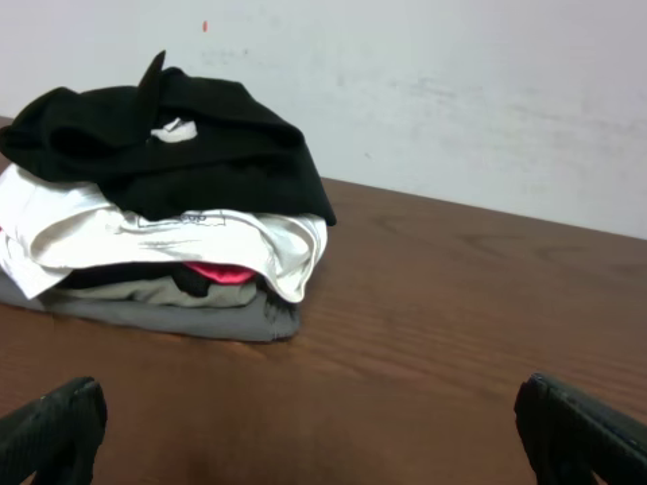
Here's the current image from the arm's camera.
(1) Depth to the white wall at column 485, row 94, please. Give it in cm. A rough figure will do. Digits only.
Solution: 55
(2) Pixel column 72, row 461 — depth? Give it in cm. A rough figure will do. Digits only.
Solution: 8
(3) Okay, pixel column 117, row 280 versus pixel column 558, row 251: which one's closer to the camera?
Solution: pixel column 117, row 280
